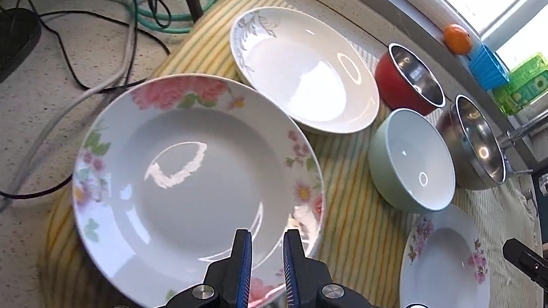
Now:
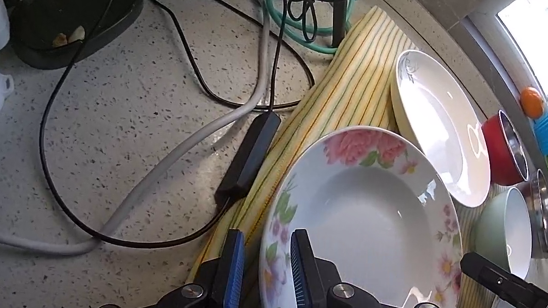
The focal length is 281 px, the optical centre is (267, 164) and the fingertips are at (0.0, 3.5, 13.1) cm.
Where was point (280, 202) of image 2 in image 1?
[90, 138]
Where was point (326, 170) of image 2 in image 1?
[140, 115]
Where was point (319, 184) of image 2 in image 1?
[135, 127]
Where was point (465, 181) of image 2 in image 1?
[346, 114]
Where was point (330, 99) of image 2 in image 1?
[169, 65]
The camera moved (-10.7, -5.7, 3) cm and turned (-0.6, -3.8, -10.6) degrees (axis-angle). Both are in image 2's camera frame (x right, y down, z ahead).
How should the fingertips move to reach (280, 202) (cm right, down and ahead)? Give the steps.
Match in image 1: (90, 138)
Lens distortion: too large to triangulate
Estimated depth ≈ 13.4 cm
Right of the camera = (x - centre x) × depth / focal length = (280 - 267) × 13.4 / 281 = 0.6 cm
Down from the camera = (y - centre y) × depth / focal length = (202 - 164) × 13.4 / 281 = 1.8 cm
Offset = (right, down, depth) - fingertips = (0.6, 1.8, 13.4) - (0.0, 3.5, 13.1) = (0.6, -1.7, 0.3) cm
Between the fingers? maybe
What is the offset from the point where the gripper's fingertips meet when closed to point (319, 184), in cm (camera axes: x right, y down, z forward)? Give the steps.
Match in image 1: (135, 127)
Lens distortion: too large to triangulate
Estimated depth ≈ 16.3 cm
Right of the camera = (x - centre x) × depth / focal length = (319 - 267) × 16.3 / 281 = 3.0 cm
Down from the camera = (y - centre y) × depth / focal length = (184 - 164) × 16.3 / 281 = 1.2 cm
Offset = (right, down, depth) - fingertips = (3.0, 1.2, 16.3) - (0.0, 3.5, 13.1) = (3.0, -2.3, 3.2) cm
Between the fingers? no
